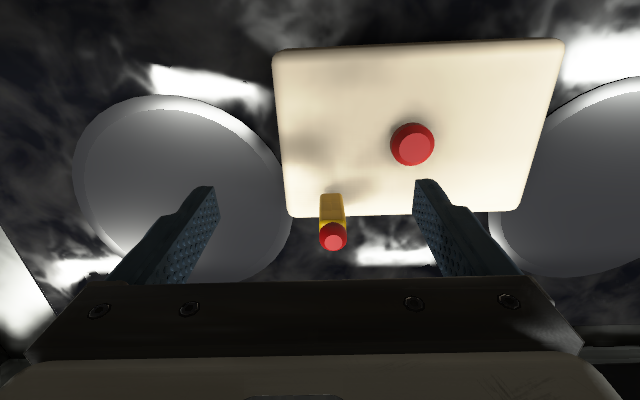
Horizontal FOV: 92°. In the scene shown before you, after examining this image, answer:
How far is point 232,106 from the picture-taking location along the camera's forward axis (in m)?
0.230

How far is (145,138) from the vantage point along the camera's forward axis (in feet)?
0.779

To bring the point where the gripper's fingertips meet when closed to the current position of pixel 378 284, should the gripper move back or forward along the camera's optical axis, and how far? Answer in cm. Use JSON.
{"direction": "back", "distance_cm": 8.9}

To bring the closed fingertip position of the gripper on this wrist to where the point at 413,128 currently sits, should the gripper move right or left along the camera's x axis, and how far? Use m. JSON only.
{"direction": "right", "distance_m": 0.062}

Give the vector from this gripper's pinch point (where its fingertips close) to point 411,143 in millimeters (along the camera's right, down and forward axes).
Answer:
(62, -36, 36)

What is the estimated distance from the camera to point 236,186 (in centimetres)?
25.6

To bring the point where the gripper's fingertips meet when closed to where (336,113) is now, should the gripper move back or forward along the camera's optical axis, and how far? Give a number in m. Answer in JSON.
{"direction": "forward", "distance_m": 0.038}

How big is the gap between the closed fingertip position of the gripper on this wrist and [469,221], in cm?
7.5

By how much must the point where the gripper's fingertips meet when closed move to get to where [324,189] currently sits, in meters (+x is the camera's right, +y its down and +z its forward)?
(0.006, -0.007, 0.064)

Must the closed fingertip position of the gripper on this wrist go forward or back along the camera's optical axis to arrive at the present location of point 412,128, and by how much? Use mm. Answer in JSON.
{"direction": "forward", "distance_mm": 34}

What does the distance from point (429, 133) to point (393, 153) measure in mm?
25

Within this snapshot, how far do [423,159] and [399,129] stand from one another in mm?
26

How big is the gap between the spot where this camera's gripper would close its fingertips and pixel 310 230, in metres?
0.121

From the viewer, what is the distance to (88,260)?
299mm

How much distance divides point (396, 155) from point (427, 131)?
0.024m

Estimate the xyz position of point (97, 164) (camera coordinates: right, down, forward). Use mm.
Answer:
(-177, -28, 248)

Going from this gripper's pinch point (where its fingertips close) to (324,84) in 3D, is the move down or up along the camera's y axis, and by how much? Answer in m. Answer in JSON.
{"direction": "up", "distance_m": 0.072}

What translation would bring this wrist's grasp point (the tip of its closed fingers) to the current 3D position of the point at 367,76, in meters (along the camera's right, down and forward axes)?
(0.032, -0.076, 0.028)

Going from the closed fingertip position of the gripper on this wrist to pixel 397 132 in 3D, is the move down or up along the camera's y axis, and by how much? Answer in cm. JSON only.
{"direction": "up", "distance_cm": 4.4}

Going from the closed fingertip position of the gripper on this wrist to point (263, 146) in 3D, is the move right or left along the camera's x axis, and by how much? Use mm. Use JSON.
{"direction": "left", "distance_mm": 41}
